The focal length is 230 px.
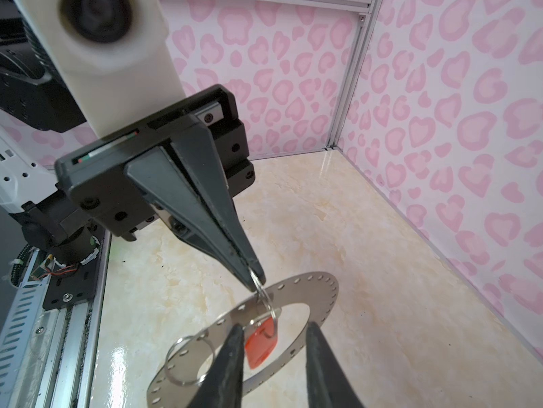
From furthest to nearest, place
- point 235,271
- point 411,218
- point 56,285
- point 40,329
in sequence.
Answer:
point 411,218, point 56,285, point 40,329, point 235,271

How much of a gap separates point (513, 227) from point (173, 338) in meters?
0.653

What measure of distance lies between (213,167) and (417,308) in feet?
1.656

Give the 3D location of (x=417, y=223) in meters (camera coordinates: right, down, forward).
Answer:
(0.402, 0.051, 0.622)

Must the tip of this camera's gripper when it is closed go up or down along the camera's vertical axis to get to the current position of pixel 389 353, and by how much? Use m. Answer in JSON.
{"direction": "down", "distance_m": 0.189}

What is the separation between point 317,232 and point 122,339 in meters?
0.424

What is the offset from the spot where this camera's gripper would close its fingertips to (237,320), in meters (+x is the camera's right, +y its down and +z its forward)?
(-0.016, 0.001, 0.014)

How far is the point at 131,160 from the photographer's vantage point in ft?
0.373

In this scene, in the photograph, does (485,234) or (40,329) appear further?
(485,234)

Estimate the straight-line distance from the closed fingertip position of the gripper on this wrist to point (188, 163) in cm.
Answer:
8.4

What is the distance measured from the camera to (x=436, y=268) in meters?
0.517

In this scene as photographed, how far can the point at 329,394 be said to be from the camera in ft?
0.198

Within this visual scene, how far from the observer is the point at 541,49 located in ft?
1.221

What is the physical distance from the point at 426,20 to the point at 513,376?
2.266 ft

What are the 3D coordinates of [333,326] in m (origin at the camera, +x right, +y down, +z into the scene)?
(0.112, 0.207, 0.409)

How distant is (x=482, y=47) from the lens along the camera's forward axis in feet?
1.446

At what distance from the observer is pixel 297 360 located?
36.8 cm

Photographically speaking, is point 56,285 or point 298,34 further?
point 298,34

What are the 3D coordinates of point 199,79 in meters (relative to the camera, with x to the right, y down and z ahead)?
(-0.197, -0.319, 0.632)

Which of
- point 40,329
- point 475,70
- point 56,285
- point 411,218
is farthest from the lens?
point 411,218

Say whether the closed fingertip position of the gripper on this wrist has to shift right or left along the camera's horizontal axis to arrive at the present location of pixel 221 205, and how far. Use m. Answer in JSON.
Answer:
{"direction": "left", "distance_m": 0.024}

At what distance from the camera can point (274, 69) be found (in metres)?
0.681

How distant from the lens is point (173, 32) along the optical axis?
21.71 inches

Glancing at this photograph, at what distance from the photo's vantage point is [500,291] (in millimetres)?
468

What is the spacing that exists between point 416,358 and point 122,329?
496mm

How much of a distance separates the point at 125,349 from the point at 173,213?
0.372m

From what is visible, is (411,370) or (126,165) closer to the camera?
(126,165)
